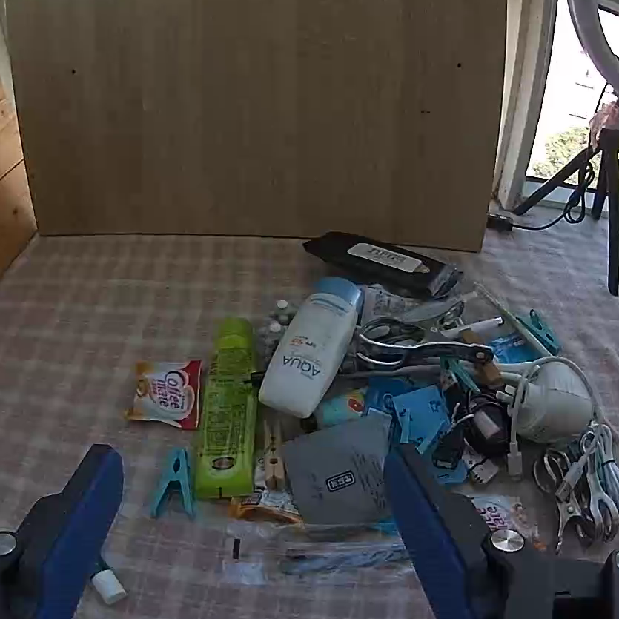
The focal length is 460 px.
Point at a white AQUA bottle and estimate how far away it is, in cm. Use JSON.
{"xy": [310, 356], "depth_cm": 31.2}
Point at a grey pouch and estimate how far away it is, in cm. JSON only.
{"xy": [339, 479], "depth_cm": 28.0}
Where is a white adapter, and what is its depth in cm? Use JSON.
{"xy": [554, 401], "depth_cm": 26.0}
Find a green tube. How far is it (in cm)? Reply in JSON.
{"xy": [228, 412], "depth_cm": 33.5}
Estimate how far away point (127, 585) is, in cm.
25.5
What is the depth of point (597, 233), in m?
0.496
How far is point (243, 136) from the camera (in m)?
0.444
